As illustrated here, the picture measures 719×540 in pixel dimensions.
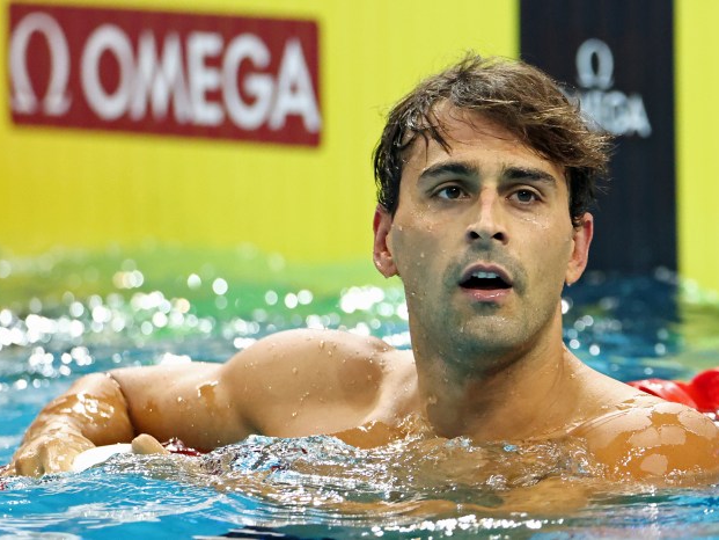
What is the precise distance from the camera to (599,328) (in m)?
11.1

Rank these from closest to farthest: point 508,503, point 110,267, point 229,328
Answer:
point 508,503 < point 229,328 < point 110,267

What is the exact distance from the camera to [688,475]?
185 inches

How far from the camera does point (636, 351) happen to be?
10241mm

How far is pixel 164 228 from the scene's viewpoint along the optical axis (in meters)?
13.7

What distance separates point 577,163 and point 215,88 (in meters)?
8.49

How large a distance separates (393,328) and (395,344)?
79 centimetres

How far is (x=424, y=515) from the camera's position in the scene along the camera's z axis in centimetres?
453

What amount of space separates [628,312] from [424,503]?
7548 millimetres

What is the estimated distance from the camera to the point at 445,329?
482 centimetres

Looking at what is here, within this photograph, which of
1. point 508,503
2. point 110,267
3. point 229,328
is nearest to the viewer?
point 508,503

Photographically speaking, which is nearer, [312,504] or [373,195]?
[312,504]

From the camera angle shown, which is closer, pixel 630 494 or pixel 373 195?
pixel 630 494

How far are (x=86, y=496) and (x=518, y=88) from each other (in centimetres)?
114

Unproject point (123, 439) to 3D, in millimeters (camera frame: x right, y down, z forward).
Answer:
(-548, 393, 6067)

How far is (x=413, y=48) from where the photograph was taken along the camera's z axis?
1416 cm

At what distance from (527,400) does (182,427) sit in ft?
4.10

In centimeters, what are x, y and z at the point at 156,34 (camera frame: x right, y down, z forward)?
(-103, -120, 1331)

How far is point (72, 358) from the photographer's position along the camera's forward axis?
9.74 metres

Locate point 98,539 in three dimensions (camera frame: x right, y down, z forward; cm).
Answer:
(-45, 47, 452)

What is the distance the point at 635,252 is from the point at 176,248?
8.57ft

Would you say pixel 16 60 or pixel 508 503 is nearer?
pixel 508 503

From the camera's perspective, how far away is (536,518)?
445cm
